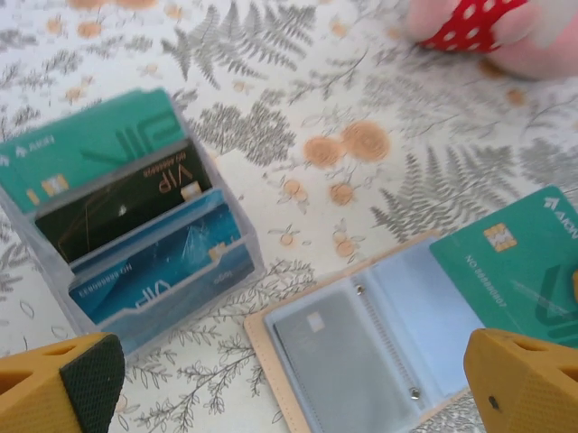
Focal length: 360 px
Of the teal card at <510, 266> and the black card at <126, 207>, the object with the smaller distance to the gripper's fingertips is the teal card.
Of the two objects the fern-print cloth at <271, 54> and the blue card at <153, 275>, the farther one from the fingertips is the fern-print cloth.
